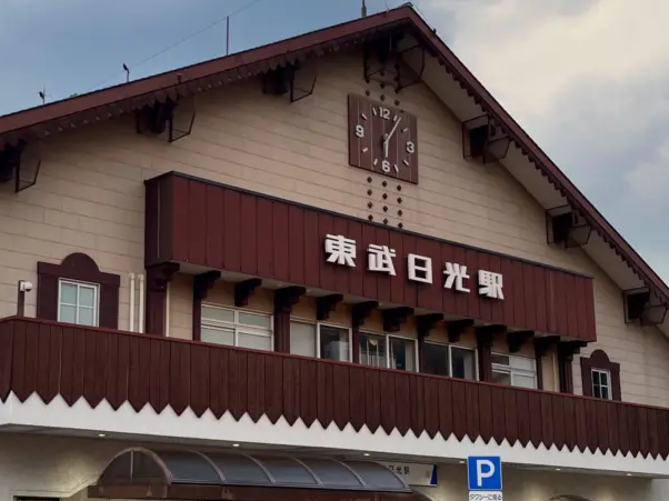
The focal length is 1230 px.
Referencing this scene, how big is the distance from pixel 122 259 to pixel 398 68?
8.99 m

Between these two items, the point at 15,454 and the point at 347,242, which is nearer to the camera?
the point at 15,454

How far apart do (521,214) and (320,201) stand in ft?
22.0

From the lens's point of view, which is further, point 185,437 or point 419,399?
point 419,399

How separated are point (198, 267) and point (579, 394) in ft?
36.3

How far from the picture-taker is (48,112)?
1923 cm

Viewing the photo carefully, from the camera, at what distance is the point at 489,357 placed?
27.3 metres

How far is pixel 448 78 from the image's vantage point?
27313 millimetres

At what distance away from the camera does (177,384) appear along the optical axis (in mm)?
19491

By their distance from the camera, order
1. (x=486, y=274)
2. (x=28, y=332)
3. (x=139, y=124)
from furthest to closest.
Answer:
(x=486, y=274), (x=139, y=124), (x=28, y=332)

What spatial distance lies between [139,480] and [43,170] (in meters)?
5.45

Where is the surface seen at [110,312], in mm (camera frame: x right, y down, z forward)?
(-3747, 1041, 20694)

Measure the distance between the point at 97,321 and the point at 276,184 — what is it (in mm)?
5060

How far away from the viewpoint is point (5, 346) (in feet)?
58.3

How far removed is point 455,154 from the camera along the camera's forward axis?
28.1 m

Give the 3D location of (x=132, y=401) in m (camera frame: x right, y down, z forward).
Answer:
(-3.07, 2.30, 18.87)

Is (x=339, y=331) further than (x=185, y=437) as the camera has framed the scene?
Yes

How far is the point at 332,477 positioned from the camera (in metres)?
20.6

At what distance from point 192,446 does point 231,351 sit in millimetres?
1743

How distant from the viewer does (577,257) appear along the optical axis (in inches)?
1203

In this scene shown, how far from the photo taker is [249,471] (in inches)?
763

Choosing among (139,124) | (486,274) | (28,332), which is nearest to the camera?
(28,332)

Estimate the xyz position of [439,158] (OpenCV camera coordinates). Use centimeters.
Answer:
(236, -207, 2768)
